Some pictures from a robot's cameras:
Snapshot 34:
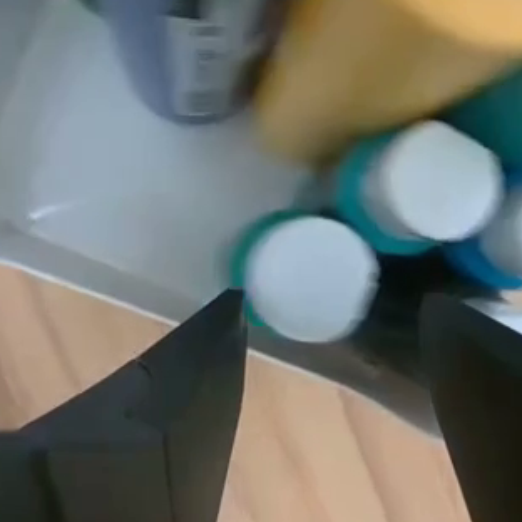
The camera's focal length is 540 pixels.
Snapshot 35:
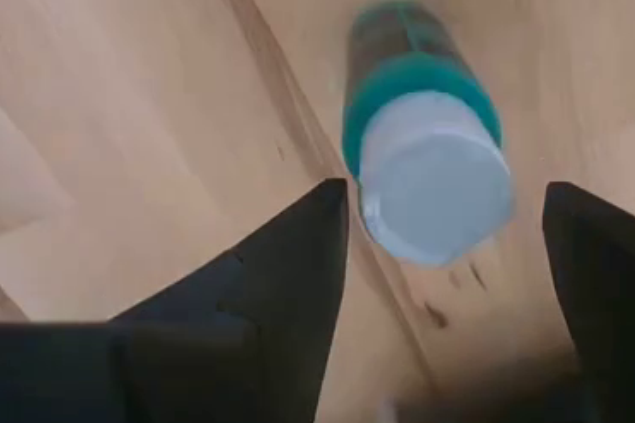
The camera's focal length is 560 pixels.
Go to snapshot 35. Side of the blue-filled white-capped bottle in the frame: right.
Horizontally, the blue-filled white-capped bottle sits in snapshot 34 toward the right.
